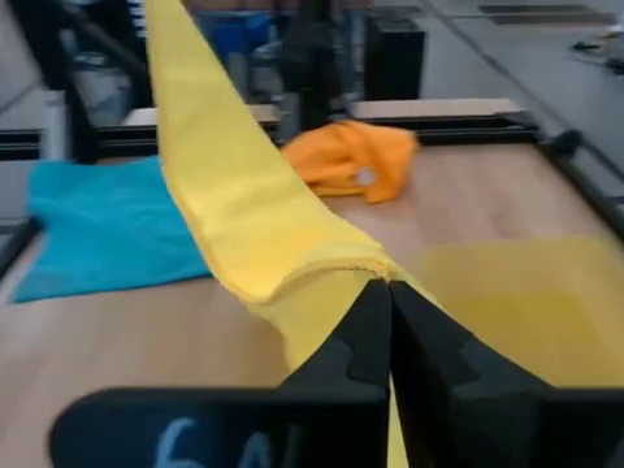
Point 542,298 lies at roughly 0.422 metres from the camera.
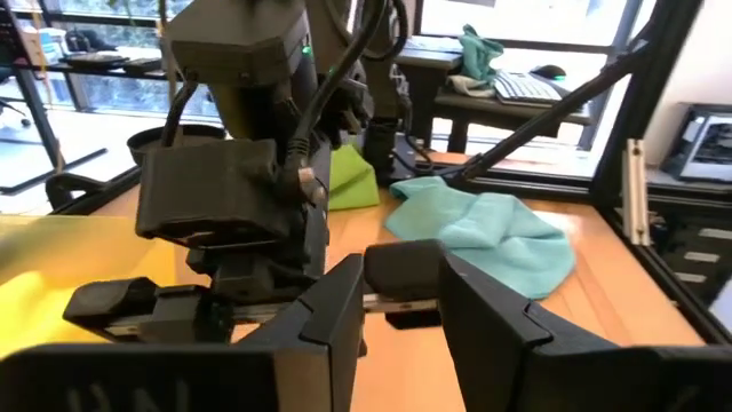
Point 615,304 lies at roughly 0.382 metres from the camera.
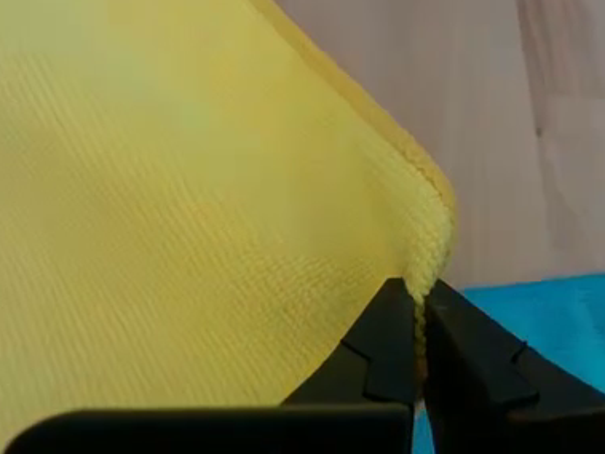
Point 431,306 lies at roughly 0.086 metres from the camera.
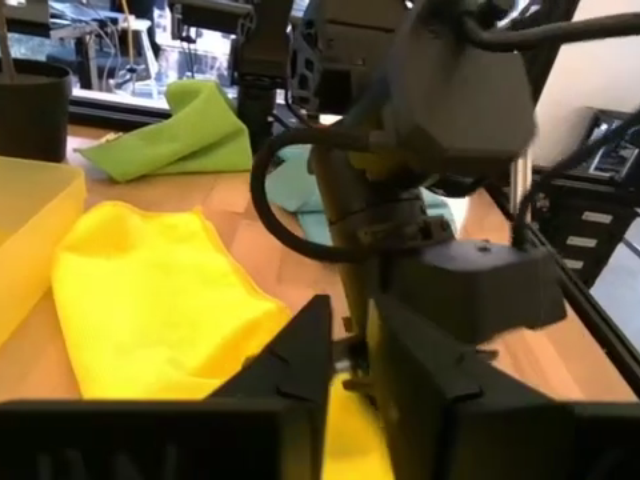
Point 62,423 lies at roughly 0.034 metres from the camera.
